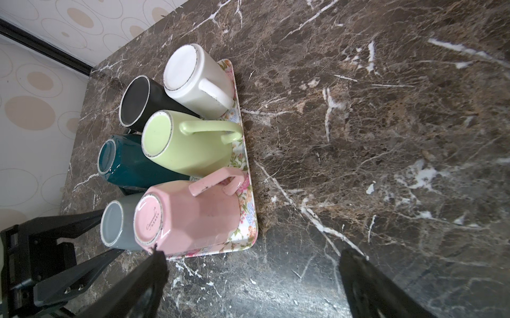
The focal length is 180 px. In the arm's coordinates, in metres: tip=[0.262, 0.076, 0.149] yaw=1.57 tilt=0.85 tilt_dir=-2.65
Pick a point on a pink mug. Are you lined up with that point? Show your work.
Pink mug: at (186, 213)
Spot straight below the gripper: (309, 231)
Error right in the picture ~ -0.101 m
Error up in the picture ~ 0.019 m
Picture right, in the arm's axes = (cos(yaw), sin(yaw)) = (cos(1.57), sin(1.57)) = (0.001, 1.000)
Picture up, in the arm's axes = (-sin(yaw), cos(yaw)) = (-1.000, 0.001)
Move = error right * picture right + error up * picture up = -0.101 * (0.001, 1.000) + 0.019 * (-1.000, 0.001) = (-0.019, -0.101) m
Goal = tip + move = (0.262, 0.076) + (-0.019, -0.101) = (0.243, -0.025) m
Distance to move = sqrt((-0.019)**2 + (-0.101)**2) = 0.103 m
Lined up (within 0.02 m)? 0.103 >= 0.02, so no
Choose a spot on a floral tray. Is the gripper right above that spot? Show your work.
Floral tray: at (241, 240)
Spot straight below the gripper: (309, 231)
Error right in the picture ~ -0.091 m
Error up in the picture ~ -0.016 m
Picture right, in the arm's axes = (cos(yaw), sin(yaw)) = (cos(1.57), sin(1.57)) = (0.001, 1.000)
Picture up, in the arm's axes = (-sin(yaw), cos(yaw)) = (-1.000, 0.001)
Move = error right * picture right + error up * picture up = -0.091 * (0.001, 1.000) + (-0.016) * (-1.000, 0.001) = (0.016, -0.091) m
Goal = tip + move = (0.262, 0.076) + (0.016, -0.091) = (0.278, -0.015) m
Distance to move = sqrt(0.016**2 + (-0.091)**2) = 0.092 m
Lined up (within 0.02 m)? 0.092 >= 0.02, so no
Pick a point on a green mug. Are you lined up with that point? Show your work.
Green mug: at (186, 144)
Spot straight below the gripper: (309, 231)
Error right in the picture ~ -0.119 m
Error up in the picture ~ 0.094 m
Picture right, in the arm's axes = (cos(yaw), sin(yaw)) = (cos(1.57), sin(1.57)) = (0.001, 1.000)
Picture up, in the arm's axes = (-sin(yaw), cos(yaw)) = (-1.000, 0.001)
Move = error right * picture right + error up * picture up = -0.119 * (0.001, 1.000) + 0.094 * (-1.000, 0.001) = (-0.094, -0.119) m
Goal = tip + move = (0.262, 0.076) + (-0.094, -0.119) = (0.168, -0.043) m
Distance to move = sqrt((-0.094)**2 + (-0.119)**2) = 0.152 m
Lined up (within 0.02 m)? 0.152 >= 0.02, so no
